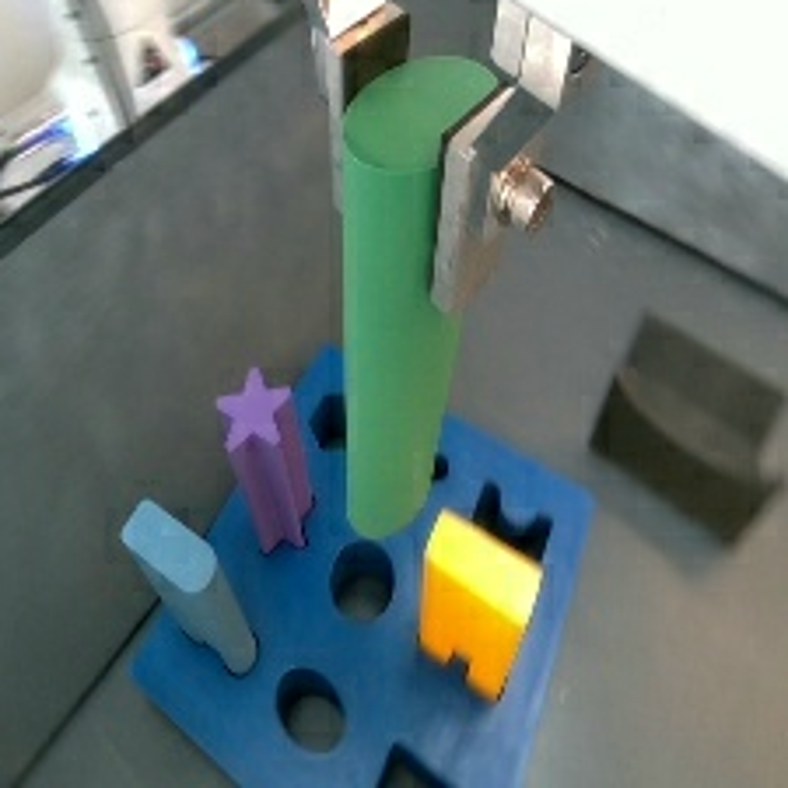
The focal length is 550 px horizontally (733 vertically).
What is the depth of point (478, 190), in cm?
11.2
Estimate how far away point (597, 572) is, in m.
0.411
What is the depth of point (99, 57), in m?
0.536
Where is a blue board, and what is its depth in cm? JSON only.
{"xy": [415, 716], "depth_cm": 32.3}
